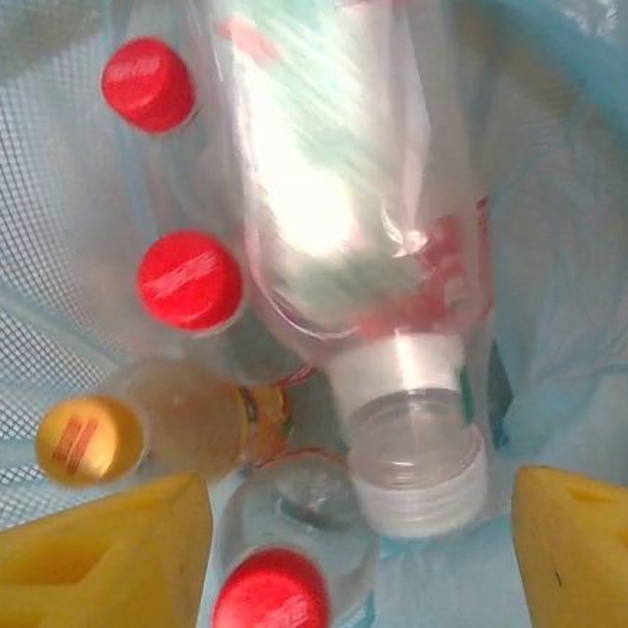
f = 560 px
### For someone opposite the camera, to bring the orange cap at (x=87, y=440) closer to the red cap at (x=190, y=282), should I say move it to your right or left?
[A] right [B] left
[B] left

### Which way, right or left, should you tell someone standing in front of the camera and facing it to turn so the red cap at (x=190, y=282) is straight ahead?
[A] left [B] right
[B] right

### Which way, right or left, should the orange cap at (x=87, y=440) be pushed, as seen from the camera, to bring it to the middle of the picture?
[A] left [B] right
[B] right

### In top-left-origin pixel coordinates, is the y of the red cap at (x=190, y=282) minus the y of the orange cap at (x=87, y=440) negative or positive?
[A] negative [B] positive
[A] negative

### If the picture were mirrored top-to-bottom, would the orange cap at (x=87, y=440) then sit nearer the bottom edge than the red cap at (x=190, y=282)?
[A] yes [B] no
[B] no

